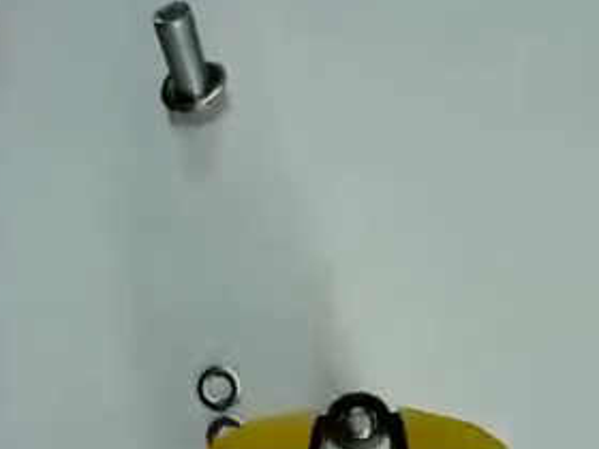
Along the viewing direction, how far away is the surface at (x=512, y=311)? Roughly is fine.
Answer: 187 mm
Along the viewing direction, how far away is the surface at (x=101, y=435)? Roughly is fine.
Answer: 171 mm
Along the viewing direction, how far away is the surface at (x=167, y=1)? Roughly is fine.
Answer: 293 mm
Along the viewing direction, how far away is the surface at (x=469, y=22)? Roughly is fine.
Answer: 270 mm
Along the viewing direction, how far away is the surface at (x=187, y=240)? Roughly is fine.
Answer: 210 mm
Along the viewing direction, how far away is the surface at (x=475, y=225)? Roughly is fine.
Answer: 206 mm
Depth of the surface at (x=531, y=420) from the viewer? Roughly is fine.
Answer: 165 mm
